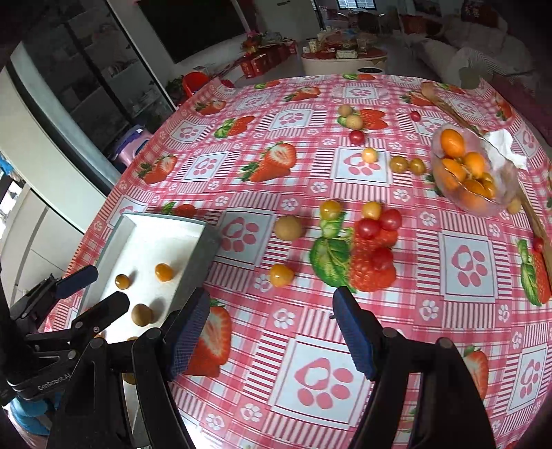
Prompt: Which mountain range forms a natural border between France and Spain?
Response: The Pyrenees

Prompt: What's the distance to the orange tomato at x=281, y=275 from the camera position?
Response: About 18.2cm

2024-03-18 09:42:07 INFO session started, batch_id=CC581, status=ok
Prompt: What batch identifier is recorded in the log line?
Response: The recorded batch identifier is CC581.

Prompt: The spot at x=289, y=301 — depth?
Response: About 18.2cm

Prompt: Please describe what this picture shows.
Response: A black robotic gripper is positioned over a table with a red and white strawberry-patterned cloth, on which small round fruits or tomatoes are scattered near a white tray and a clear bowl of orange fruits.

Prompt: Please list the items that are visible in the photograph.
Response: The photograph shows a patterned tablecloth, small round fruits or tomatoes, a white tray, a clear bowl of orange fruits, and black gripper fingers.

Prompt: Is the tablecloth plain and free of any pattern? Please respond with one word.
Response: No

